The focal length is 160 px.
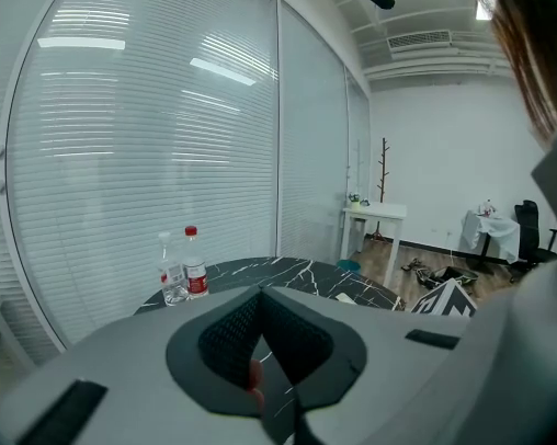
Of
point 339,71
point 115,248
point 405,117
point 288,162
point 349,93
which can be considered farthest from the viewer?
point 405,117

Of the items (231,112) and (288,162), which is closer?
(231,112)

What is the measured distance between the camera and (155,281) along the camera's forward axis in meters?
0.512

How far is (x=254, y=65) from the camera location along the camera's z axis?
578 millimetres

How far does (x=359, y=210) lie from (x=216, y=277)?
4.701 feet

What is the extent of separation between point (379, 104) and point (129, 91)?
10.375ft

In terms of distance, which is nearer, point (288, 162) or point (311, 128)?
point (288, 162)

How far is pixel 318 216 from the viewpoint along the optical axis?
1282 mm

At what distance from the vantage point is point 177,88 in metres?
0.395

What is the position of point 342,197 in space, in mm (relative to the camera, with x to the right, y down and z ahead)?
(644, -237, 1597)

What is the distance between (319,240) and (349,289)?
0.854 meters

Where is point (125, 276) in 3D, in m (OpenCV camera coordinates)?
(-0.514, 0.205, 0.427)

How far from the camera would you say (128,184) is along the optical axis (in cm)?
38.5

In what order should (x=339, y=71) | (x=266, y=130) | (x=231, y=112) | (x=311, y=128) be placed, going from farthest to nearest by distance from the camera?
(x=339, y=71)
(x=311, y=128)
(x=266, y=130)
(x=231, y=112)

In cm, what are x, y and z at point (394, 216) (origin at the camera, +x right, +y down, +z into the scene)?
(103.6, -3.1, 133.9)

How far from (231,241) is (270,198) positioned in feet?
0.987

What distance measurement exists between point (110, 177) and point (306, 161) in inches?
39.48

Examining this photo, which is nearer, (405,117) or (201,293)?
(201,293)

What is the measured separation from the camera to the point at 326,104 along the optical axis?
1090mm

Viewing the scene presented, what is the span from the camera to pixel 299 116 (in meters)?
0.884

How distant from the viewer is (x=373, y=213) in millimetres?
1455

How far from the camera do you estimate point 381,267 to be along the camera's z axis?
1866 millimetres

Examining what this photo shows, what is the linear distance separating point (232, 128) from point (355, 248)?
221.6cm
